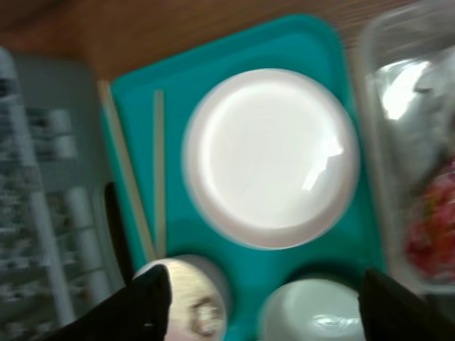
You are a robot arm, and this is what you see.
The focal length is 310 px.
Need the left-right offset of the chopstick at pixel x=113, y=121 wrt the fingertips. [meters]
That's 0.193m to the left.

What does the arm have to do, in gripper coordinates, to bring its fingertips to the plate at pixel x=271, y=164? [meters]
In the end effector's own frame, reaching the plate at pixel x=271, y=164 takes a move of 0.007m to the right, 0.062m down and 0.232m forward.

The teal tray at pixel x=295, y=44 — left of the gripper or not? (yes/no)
No

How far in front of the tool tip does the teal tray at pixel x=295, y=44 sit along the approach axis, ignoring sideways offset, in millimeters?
264mm.

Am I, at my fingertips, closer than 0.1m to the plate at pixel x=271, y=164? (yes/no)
No

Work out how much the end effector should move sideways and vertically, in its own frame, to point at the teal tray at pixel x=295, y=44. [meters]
It's 0.030m to the right and 0.058m up in the gripper's frame.

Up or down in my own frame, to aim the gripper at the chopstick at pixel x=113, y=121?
In the tool frame, pointing straight at the chopstick at pixel x=113, y=121 requires the gripper to move down.

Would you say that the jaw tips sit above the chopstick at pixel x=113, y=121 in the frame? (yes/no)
No.

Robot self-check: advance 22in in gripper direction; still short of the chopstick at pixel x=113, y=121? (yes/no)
No

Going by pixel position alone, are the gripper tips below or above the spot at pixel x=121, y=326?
The gripper tips appear above the spot at pixel x=121, y=326 in the photo.

